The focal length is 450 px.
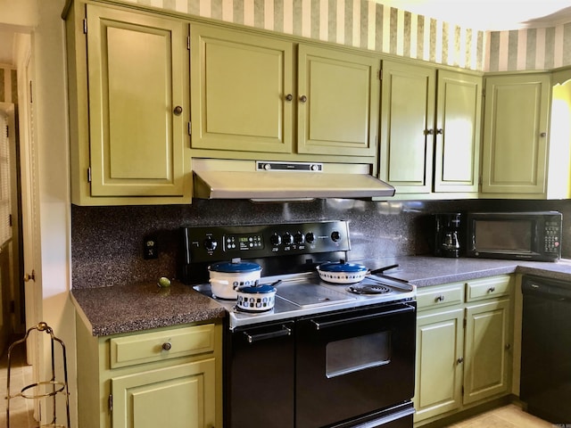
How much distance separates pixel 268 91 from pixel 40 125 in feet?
3.40

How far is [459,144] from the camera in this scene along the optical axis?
2818mm

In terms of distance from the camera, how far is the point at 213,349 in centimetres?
175

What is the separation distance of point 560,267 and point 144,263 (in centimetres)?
235

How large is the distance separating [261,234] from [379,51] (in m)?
1.22

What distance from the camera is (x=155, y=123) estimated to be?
1.92 m

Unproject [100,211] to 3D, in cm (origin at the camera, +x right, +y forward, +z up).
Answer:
(-87, 212, 1)

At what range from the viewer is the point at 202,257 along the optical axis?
7.24ft

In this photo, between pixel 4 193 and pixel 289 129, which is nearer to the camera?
pixel 289 129

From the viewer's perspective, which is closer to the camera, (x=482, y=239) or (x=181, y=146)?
(x=181, y=146)

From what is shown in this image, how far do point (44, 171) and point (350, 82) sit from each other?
1.56 m

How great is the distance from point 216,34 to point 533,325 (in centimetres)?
238

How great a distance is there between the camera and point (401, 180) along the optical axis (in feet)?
8.60

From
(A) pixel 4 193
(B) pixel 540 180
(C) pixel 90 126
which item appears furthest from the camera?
(A) pixel 4 193

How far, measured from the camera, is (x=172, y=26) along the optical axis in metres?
1.92

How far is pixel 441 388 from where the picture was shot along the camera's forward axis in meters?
2.49

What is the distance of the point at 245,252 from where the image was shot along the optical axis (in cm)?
232

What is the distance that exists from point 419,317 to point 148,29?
191 centimetres

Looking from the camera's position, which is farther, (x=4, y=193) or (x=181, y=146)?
(x=4, y=193)

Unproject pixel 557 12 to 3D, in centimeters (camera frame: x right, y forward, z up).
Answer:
(168, 277, 124)

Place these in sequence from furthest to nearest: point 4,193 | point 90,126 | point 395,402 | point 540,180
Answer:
point 4,193 > point 540,180 > point 395,402 > point 90,126

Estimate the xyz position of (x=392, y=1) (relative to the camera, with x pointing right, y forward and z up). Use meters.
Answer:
(0.61, 2.56, 1.21)

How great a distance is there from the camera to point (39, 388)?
2291 millimetres
